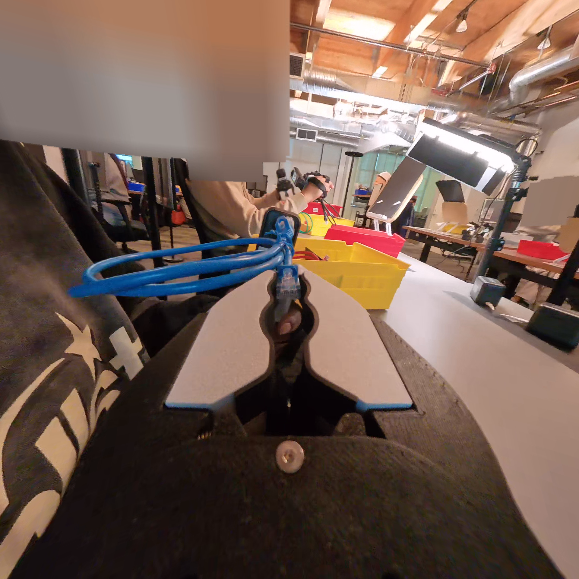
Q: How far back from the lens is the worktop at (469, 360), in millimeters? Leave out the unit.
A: 379
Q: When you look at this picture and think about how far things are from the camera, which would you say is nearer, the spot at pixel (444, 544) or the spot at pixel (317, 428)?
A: spot at pixel (444, 544)
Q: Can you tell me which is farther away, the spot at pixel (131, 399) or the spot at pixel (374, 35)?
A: spot at pixel (374, 35)
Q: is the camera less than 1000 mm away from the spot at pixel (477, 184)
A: yes
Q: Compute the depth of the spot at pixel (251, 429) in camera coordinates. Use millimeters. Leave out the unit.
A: 224
